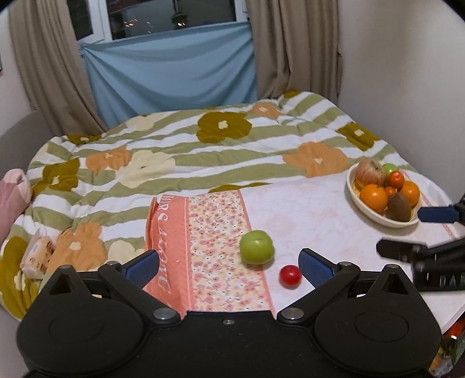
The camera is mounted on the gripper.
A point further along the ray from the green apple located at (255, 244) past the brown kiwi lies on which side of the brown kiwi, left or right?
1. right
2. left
1
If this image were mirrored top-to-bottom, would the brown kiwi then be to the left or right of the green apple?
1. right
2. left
1
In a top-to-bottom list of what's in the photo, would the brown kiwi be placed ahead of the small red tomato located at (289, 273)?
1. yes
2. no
1
